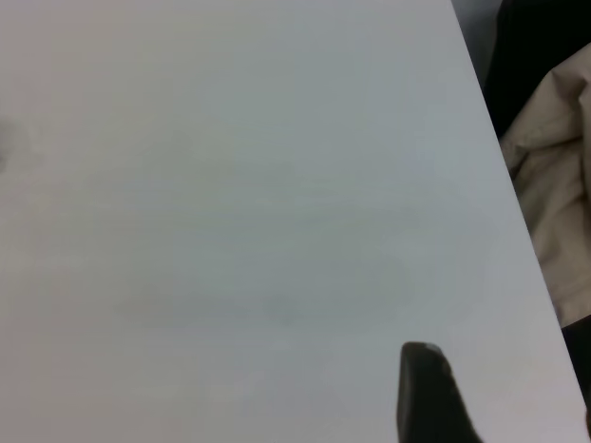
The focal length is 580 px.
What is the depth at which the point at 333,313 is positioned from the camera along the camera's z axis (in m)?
0.432

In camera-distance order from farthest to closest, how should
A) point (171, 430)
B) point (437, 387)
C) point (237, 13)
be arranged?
1. point (237, 13)
2. point (171, 430)
3. point (437, 387)

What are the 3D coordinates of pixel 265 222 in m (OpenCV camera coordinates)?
(-0.024, 0.001, 0.467)

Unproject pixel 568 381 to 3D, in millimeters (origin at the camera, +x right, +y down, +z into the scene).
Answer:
(198, 116, 425)

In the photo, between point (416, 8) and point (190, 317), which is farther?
point (416, 8)

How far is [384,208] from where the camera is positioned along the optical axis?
482mm

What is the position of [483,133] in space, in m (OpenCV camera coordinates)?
(0.171, -0.080, 0.533)

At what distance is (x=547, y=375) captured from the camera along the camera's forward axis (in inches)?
16.68

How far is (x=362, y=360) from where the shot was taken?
0.416 metres

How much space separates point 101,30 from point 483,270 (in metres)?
0.414

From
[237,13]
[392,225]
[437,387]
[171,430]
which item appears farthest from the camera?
[237,13]

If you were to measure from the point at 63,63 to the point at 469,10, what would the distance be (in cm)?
52.5

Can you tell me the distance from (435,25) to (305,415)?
1.374ft

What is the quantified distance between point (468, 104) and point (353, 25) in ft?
0.473

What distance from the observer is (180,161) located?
49.1 cm

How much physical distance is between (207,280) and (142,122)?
0.163 meters

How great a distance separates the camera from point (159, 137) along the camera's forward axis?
50.0 cm

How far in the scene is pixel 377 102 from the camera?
542mm

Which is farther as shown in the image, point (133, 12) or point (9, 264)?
point (133, 12)

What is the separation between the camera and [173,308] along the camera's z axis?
425mm

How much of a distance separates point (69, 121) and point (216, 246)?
0.580 ft

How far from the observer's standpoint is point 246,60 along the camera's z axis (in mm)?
557
